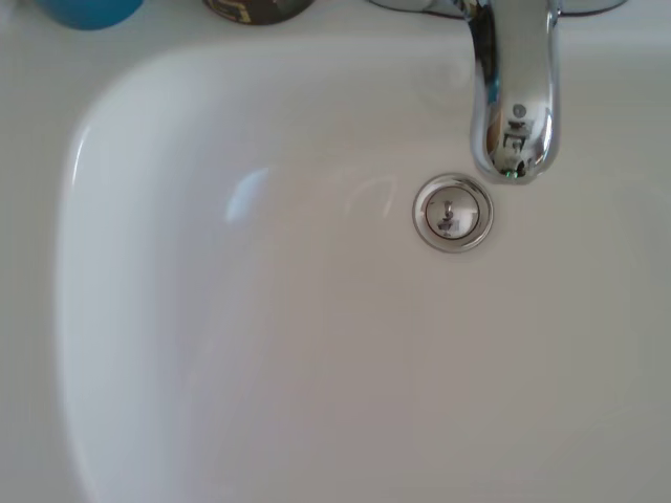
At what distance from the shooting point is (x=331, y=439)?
42.8cm

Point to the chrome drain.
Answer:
(453, 213)

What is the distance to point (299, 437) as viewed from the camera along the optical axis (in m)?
0.43

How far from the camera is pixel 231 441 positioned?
429 mm

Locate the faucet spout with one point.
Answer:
[510, 95]
